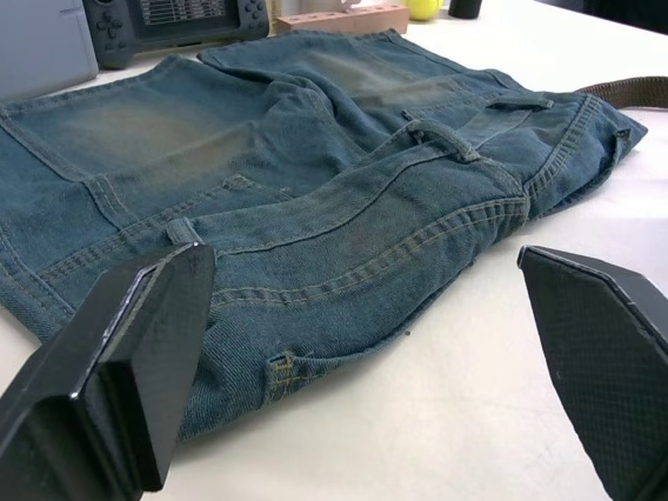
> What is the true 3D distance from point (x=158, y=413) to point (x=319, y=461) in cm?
Approximately 11.2 cm.
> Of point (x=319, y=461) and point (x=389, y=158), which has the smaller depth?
Point (x=319, y=461).
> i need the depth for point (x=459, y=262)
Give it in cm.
Approximately 24.1 cm.
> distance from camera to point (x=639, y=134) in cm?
Approximately 37.1 cm.
